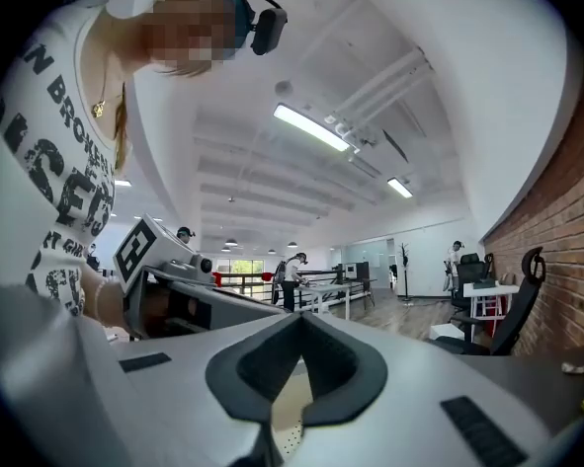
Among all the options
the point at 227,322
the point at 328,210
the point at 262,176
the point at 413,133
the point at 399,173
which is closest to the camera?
the point at 227,322

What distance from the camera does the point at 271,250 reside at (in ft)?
20.142

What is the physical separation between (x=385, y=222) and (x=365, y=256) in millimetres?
1455

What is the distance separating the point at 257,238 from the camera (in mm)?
6279

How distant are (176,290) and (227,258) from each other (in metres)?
6.487

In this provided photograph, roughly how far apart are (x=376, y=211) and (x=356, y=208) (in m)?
0.924

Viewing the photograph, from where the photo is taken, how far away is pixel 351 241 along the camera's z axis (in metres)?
5.702

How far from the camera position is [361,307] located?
353.4 centimetres

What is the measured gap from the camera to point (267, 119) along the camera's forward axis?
2160mm

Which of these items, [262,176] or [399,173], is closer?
[399,173]

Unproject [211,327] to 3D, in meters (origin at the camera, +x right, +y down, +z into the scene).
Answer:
(-0.064, 0.073, 0.098)

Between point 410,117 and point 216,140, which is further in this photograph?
point 216,140

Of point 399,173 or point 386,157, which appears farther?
point 399,173

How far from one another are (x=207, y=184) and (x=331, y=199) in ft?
13.871

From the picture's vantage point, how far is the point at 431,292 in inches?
120.65

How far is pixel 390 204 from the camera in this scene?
4531 mm

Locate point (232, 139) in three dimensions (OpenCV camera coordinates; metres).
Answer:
(-1.160, -1.812, 2.541)

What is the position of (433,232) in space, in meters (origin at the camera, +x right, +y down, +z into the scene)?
(4.095, -0.067, 3.279)

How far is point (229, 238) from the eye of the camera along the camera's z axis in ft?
19.939

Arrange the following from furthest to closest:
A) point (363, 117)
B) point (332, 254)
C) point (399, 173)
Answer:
1. point (332, 254)
2. point (399, 173)
3. point (363, 117)

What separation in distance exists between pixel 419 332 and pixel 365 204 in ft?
15.503

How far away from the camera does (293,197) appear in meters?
5.319

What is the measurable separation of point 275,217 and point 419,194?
5.245m
